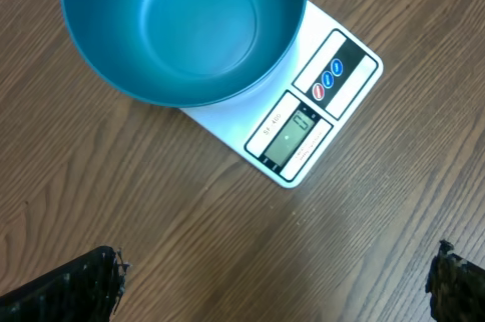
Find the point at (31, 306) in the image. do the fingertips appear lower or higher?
Higher
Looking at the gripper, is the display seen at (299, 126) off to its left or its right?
Right
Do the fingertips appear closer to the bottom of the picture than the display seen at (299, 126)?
Yes
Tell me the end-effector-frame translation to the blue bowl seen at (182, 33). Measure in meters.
Left: 0.083 meters, up: 0.040 meters, forward: 0.227 meters
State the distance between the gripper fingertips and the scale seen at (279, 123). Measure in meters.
0.211 meters
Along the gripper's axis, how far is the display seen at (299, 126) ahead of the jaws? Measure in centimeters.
20.9 centimeters
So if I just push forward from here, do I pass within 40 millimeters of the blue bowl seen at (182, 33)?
No
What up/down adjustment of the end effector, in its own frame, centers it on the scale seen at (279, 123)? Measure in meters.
Down: 0.037 meters
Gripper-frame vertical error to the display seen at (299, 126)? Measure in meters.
Down: 0.040 meters
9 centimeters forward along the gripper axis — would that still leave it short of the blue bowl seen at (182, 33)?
Yes
